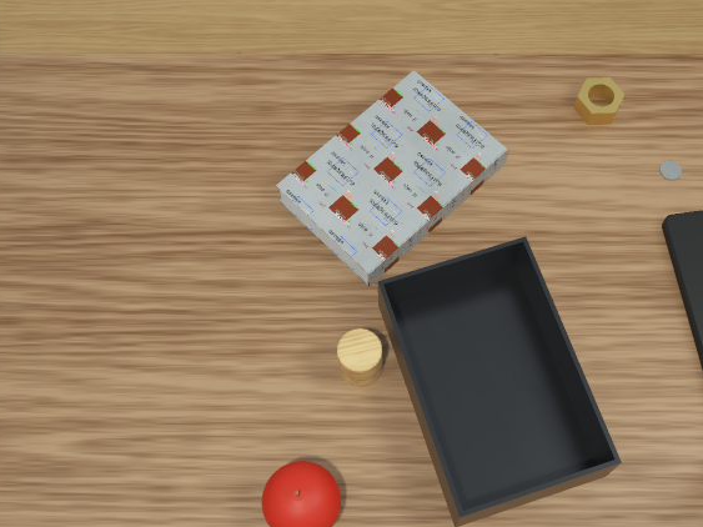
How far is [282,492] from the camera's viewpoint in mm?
699

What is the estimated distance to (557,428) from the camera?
2.495ft

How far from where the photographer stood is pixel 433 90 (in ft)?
2.824

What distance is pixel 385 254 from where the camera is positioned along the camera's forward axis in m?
0.798

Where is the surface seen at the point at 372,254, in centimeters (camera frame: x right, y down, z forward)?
(1.8, -0.8, 79.9)

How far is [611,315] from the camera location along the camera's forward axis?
2.625 ft

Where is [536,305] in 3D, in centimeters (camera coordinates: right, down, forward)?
(15.6, 3.5, 78.7)

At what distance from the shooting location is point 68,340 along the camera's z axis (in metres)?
0.811

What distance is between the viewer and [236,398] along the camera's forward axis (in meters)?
0.784

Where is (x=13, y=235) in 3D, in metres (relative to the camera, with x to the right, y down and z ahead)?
(-0.303, -0.025, 0.852)

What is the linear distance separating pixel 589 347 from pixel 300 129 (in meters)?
0.333

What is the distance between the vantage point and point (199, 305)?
2.686 feet

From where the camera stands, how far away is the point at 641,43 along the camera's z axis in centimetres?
179.1
